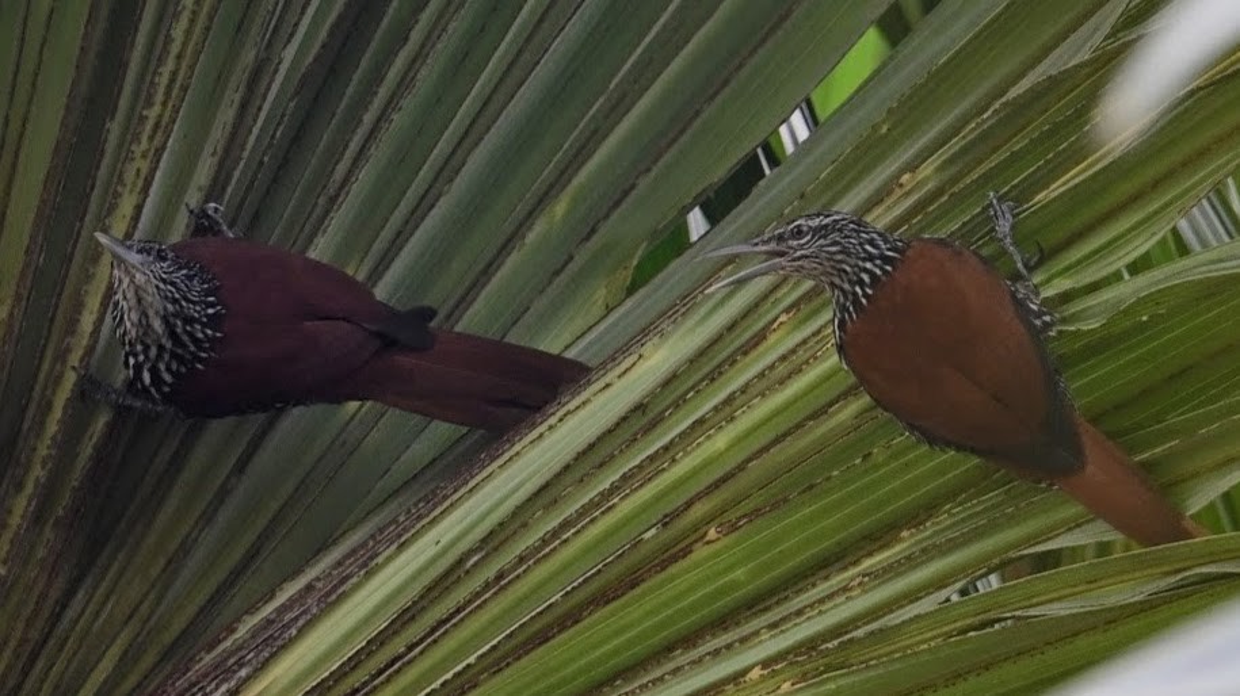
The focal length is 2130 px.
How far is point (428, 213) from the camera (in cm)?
77.4
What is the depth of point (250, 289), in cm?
76.9
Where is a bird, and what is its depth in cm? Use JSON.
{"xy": [298, 337], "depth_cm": 76.9}
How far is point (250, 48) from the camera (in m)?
0.766
